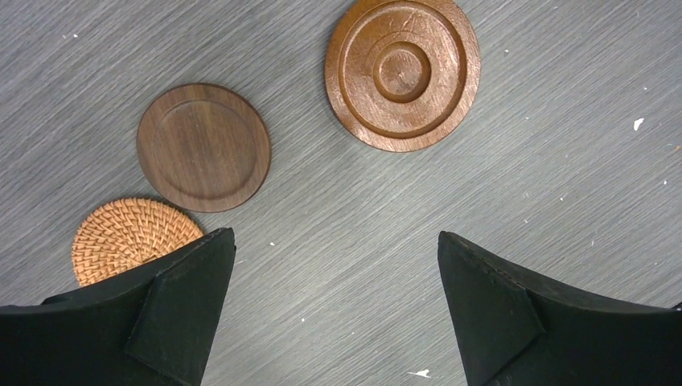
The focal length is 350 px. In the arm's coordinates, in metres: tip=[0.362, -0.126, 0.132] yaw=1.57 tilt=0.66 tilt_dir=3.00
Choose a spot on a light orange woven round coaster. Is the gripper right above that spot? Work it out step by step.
Light orange woven round coaster: at (136, 229)
Spot straight below the gripper: (320, 185)
Error right in the picture ≈ -0.133 m
Error up in the picture ≈ -0.028 m
Picture right, in the arm's axes = (cos(yaw), sin(yaw)) = (cos(1.57), sin(1.57)) = (0.001, 1.000)
Picture up, in the arm's axes = (-sin(yaw), cos(yaw)) = (-1.000, 0.001)
Move = error right · picture right + error up · picture up = -0.133 · (0.001, 1.000) + (-0.028) · (-1.000, 0.001) = (0.028, -0.133) m
New position = tip + move = (0.362, -0.126) + (0.028, -0.133) = (0.390, -0.259) m
Length of the move = √(0.028² + (-0.133)²) = 0.136 m
Lined up (within 0.02 m)? 0.136 ≥ 0.02, so no
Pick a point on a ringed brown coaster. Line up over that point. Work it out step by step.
Ringed brown coaster: at (404, 55)
Spot straight below the gripper: (320, 185)
Error right in the picture ≈ 0.058 m
Error up in the picture ≈ 0.092 m
Picture right, in the arm's axes = (cos(yaw), sin(yaw)) = (cos(1.57), sin(1.57)) = (0.001, 1.000)
Picture up, in the arm's axes = (-sin(yaw), cos(yaw)) = (-1.000, 0.001)
Move = error right · picture right + error up · picture up = 0.058 · (0.001, 1.000) + 0.092 · (-1.000, 0.001) = (-0.092, 0.058) m
New position = tip + move = (0.362, -0.126) + (-0.092, 0.058) = (0.270, -0.068) m
Length of the move = √((-0.092)² + 0.058²) = 0.109 m
Lined up already (within 0.02 m)? 0.109 ≥ 0.02, so no
